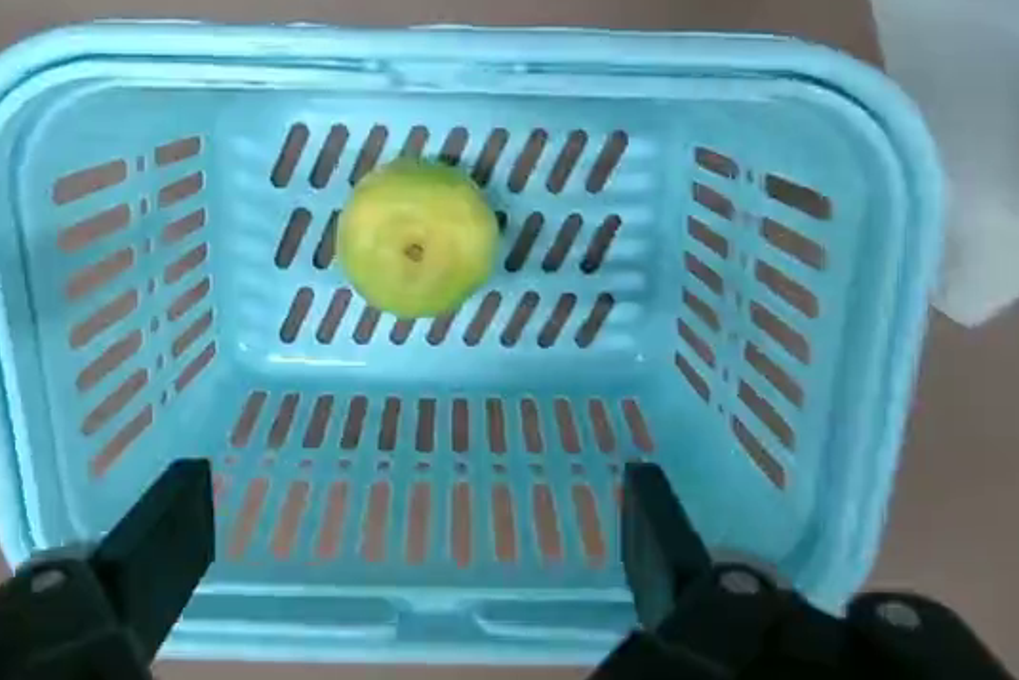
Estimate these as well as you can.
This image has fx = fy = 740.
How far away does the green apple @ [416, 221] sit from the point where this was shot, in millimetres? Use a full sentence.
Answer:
The green apple @ [416, 221] is at a depth of 356mm.
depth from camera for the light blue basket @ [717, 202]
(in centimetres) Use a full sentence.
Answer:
The light blue basket @ [717, 202] is at a depth of 36.4cm.
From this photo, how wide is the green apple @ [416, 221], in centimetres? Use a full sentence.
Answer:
The estimated width of the green apple @ [416, 221] is 7.5cm.
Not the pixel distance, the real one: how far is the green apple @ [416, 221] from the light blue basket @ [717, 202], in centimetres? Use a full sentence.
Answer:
The real-world distance between the green apple @ [416, 221] and the light blue basket @ [717, 202] is approximately 14.8cm.
